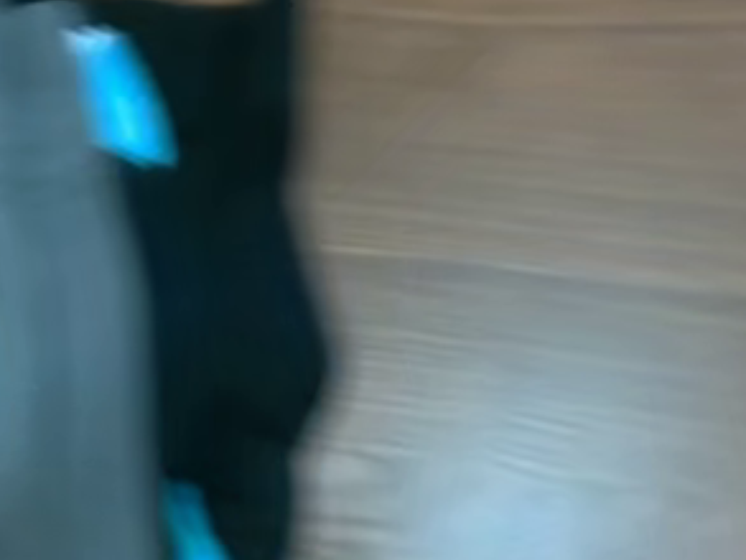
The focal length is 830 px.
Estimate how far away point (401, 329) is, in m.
0.355
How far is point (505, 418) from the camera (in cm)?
34.7
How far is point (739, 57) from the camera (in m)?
0.391
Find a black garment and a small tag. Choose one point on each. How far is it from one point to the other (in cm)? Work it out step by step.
Black garment: pixel (232, 301), depth: about 32.3 cm
Small tag: pixel (126, 108), depth: about 34.5 cm
Difference across the image: about 9.5 cm
Depth difference = 34.5 - 32.3 = 2.2 cm
Distance = sqrt(difference across the image^2 + depth difference^2) = sqrt(9.5^2 + 2.2^2) = 9.8 cm
